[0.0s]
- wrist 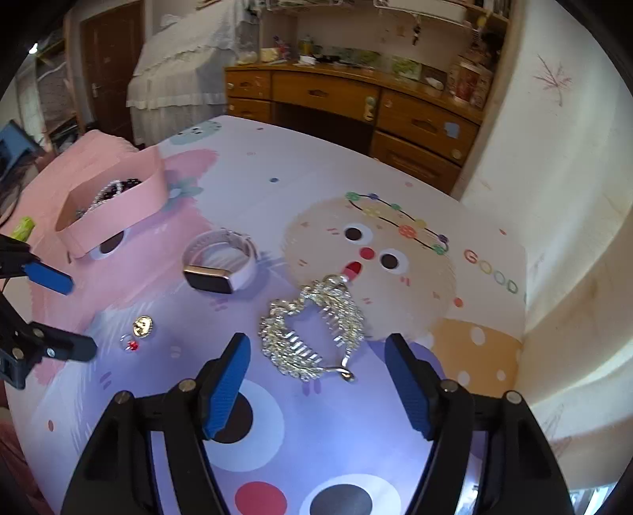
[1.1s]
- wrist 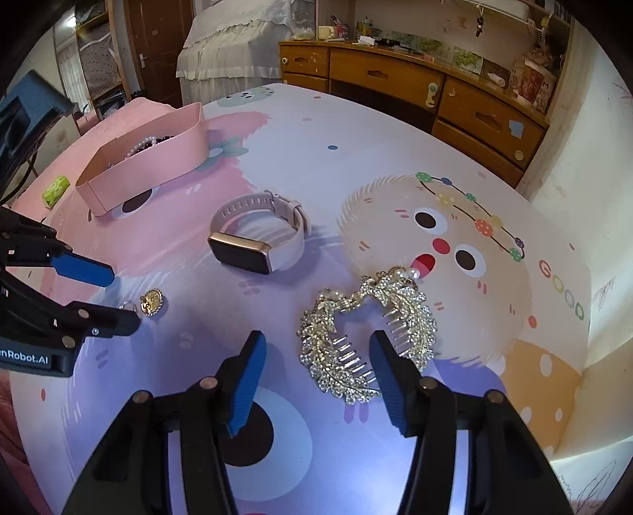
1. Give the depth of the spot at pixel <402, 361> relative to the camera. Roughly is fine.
~3 inches
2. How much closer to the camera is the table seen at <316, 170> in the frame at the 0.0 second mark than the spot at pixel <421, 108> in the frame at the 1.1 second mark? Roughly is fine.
12 inches
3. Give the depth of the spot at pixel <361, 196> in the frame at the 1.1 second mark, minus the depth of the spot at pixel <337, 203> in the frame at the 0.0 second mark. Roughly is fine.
-3 inches
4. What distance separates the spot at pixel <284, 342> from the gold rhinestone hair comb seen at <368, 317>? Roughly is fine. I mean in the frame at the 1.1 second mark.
~2 inches
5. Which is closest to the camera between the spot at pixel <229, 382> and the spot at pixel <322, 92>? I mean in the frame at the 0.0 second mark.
The spot at pixel <229, 382>
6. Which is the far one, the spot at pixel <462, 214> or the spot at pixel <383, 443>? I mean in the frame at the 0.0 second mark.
The spot at pixel <462, 214>
